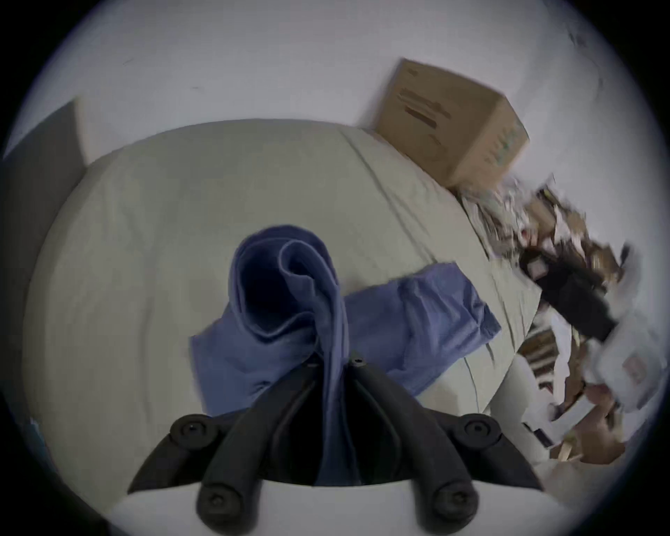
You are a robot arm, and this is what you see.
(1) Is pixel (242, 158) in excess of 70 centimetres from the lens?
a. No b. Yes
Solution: a
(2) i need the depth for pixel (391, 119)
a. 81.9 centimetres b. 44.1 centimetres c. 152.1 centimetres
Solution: a
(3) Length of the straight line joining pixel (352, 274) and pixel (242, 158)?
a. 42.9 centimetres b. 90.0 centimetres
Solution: a
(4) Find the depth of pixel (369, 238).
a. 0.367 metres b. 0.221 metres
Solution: a
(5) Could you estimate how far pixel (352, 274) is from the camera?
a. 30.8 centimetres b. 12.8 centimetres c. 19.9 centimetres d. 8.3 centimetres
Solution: a
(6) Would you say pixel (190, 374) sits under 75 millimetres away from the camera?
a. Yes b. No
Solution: b
